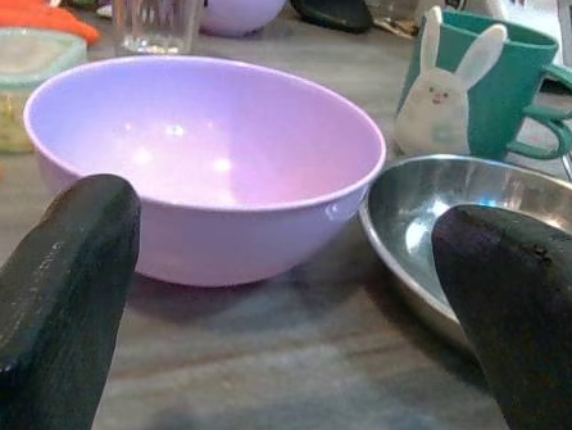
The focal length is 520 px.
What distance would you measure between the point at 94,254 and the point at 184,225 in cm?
8.7

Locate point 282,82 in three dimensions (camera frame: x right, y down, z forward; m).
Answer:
(-0.002, -0.067, 0.260)

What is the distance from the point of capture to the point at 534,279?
0.252ft

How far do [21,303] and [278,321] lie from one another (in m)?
0.151

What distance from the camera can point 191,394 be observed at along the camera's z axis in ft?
0.567

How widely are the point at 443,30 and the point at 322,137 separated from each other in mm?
110

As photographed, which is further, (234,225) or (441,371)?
(441,371)

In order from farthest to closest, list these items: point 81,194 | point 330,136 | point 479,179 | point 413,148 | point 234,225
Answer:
point 413,148
point 479,179
point 330,136
point 234,225
point 81,194

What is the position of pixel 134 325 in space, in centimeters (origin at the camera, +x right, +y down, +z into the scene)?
(-5.6, 4.0, 19.2)

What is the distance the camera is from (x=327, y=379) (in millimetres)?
188

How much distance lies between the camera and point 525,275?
0.079 meters

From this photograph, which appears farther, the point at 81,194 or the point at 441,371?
the point at 441,371

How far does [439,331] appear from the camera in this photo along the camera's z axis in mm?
202

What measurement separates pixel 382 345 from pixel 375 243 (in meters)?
0.039

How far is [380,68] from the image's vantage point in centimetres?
53.7

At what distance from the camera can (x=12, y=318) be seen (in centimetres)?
5.9

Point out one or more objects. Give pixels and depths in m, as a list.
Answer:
- large lilac plastic bowl [210,162]: 0.259 m
- round steel dish [409,212]: 0.258 m

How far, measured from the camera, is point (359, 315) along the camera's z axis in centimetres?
21.7
